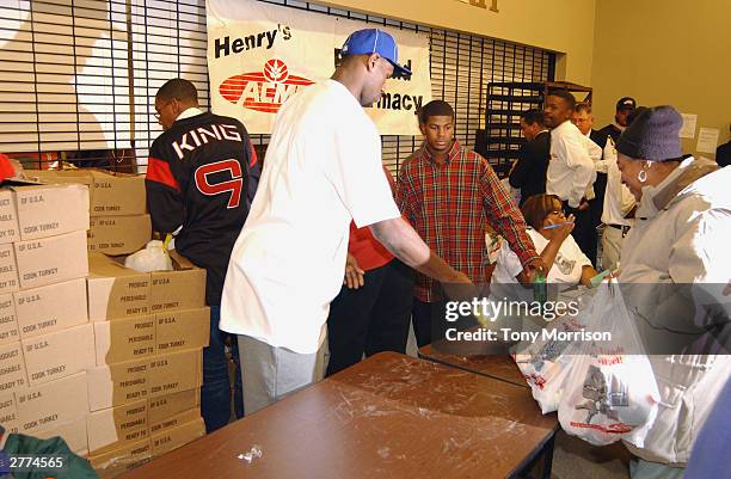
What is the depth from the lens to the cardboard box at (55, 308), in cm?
211.3
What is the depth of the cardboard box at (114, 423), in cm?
236.1
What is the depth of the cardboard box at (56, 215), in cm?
208.8
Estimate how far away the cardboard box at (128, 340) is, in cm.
232.6
